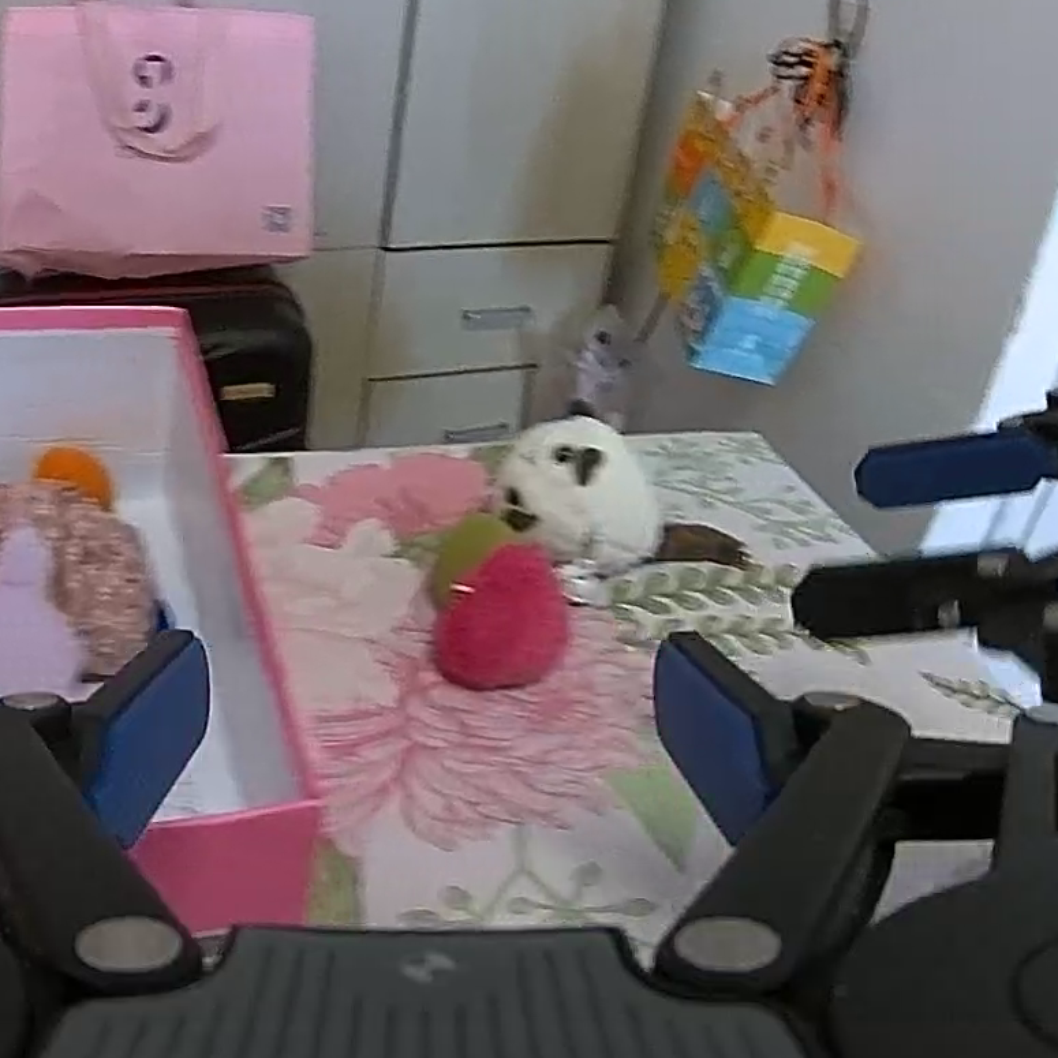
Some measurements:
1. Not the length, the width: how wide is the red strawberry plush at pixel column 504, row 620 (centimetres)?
I'd estimate 5.5 centimetres.
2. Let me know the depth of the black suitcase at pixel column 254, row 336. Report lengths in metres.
About 0.992 metres.
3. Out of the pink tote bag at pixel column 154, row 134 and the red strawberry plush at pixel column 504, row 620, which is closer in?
the red strawberry plush
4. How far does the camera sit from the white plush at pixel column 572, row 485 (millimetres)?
Looks like 483 millimetres.
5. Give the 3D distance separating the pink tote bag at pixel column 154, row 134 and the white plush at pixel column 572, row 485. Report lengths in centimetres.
About 64.4 centimetres.
